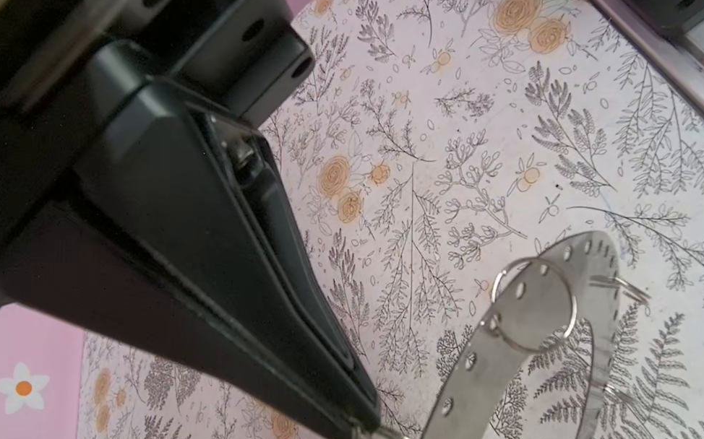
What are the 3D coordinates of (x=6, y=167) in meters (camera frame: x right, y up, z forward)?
(-0.059, 0.008, 0.083)

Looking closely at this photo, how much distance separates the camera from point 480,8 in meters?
0.409

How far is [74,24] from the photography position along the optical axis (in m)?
0.088

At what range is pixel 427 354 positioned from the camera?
340 millimetres

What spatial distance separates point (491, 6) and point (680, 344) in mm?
279

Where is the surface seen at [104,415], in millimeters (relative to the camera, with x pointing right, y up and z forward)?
(-296, -219, 589)

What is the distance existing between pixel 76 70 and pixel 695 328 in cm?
28.7

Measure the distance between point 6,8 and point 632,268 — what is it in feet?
0.973

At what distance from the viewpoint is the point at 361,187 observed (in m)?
0.433

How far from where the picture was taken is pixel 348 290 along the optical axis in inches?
15.92

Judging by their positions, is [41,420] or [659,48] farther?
[41,420]

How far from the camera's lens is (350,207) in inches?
17.07

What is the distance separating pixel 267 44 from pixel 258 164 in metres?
0.029

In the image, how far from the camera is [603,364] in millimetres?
268

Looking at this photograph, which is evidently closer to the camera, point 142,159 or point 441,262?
point 142,159

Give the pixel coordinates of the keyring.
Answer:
[473, 377]

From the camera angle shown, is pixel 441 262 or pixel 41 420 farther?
pixel 41 420

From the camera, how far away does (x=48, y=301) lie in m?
0.089
